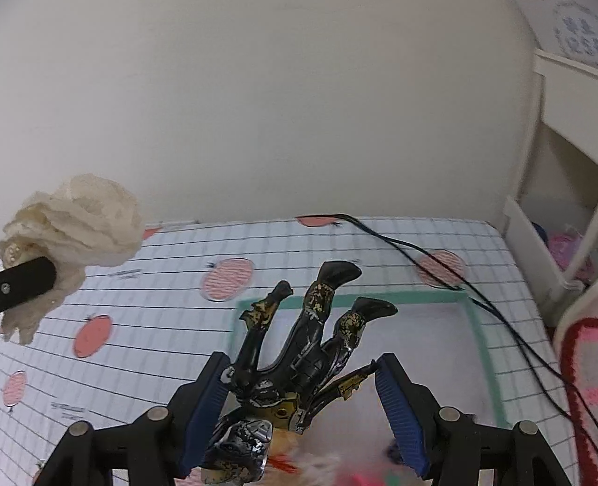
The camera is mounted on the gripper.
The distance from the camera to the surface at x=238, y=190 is 0.49 metres.
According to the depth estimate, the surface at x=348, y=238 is 0.37 metres from the camera.
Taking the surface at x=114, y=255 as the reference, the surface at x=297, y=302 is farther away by 0.15 metres.
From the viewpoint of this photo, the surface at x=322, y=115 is 0.40 metres away.
